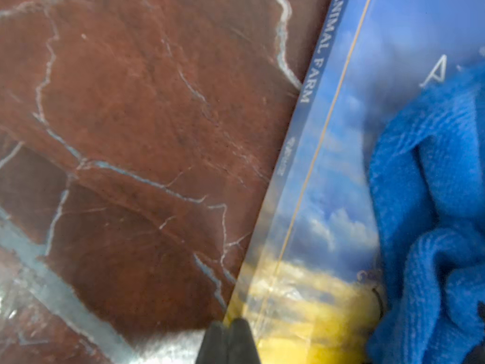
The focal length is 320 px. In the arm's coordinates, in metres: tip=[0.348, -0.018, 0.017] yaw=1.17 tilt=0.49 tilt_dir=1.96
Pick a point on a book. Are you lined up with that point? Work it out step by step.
Book: at (441, 1)
Where the gripper would land: (218, 317)
Error right in the image ≈ 0.078 m
Error up in the image ≈ 0.097 m
Image right, in the arm's axes = (cos(yaw), sin(yaw)) = (cos(1.17), sin(1.17)) = (0.390, 0.921)
Image up, in the arm's axes = (-sin(yaw), cos(yaw)) = (-0.921, 0.390)
Move = error right × image right + error up × image up = 0.078 × (0.390, 0.921) + 0.097 × (-0.921, 0.390) = (-0.059, 0.110) m
Goal = tip + move = (0.348, -0.018) + (-0.059, 0.110) = (0.289, 0.092) m
Length of the move = √((-0.059)² + 0.110²) = 0.125 m
Lined up (within 0.02 m)? 0.125 ≥ 0.02, so no
